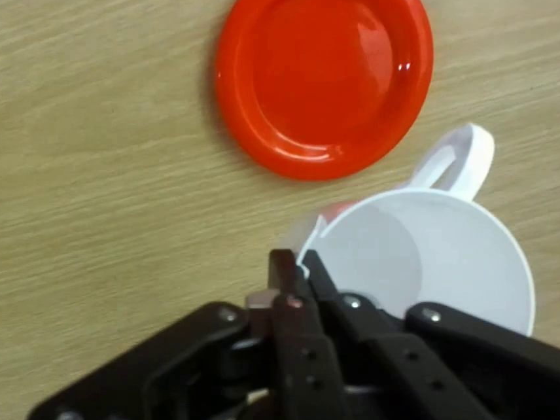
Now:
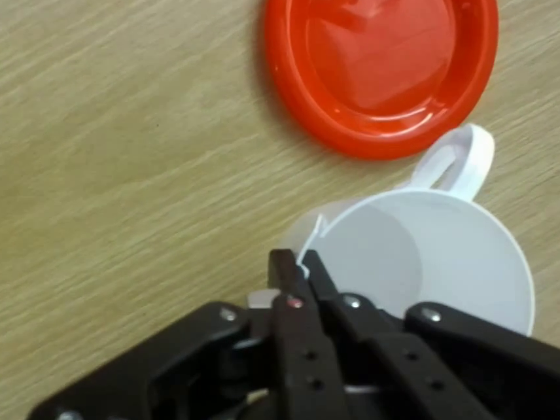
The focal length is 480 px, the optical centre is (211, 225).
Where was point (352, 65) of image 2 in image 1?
[290, 94]
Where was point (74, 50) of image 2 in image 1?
[52, 34]
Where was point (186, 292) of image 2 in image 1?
[113, 248]
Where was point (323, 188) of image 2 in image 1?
[244, 190]
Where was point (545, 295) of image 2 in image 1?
hidden
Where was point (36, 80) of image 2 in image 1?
[17, 53]
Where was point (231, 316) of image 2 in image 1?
on the gripper
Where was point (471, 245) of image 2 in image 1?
moved
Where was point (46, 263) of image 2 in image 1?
[4, 202]
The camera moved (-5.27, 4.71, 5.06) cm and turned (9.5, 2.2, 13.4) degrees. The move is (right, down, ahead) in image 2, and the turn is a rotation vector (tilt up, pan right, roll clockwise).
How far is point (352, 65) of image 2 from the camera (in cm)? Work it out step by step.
Match in image 1: (290, 94)
Lens distortion: small
With the camera's turn undone = (290, 94) rotated by (-9.5, -2.2, -13.4) degrees = (247, 164)
Shift in x = 247 - 352 = -105 px
Pixels from centre = 247 - 211 = 36 px
Depth = (focal length * move right - pixels from centre * move ahead) / shift = (480 * (-5.27) - 36 * 5.06) / (-105) = (-2529.6 - 182.16) / (-105) = -2711.76 / (-105) = 25.8 cm
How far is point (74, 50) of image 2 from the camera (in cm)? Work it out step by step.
Match in image 1: (52, 34)
Lens distortion: small
With the camera's turn undone = (52, 34) rotated by (-9.5, -2.2, -13.4) degrees = (9, 161)
Shift in y = 161 - 50 = 111 px
Pixels from centre = 161 - 225 = -64 px
Depth = (focal length * move down - pixels from centre * move ahead) / shift = (480 * 4.71 - (-64) * 5.06) / 111 = (2260.8 - (-323.84)) / 111 = 2584.64 / 111 = 23.3 cm
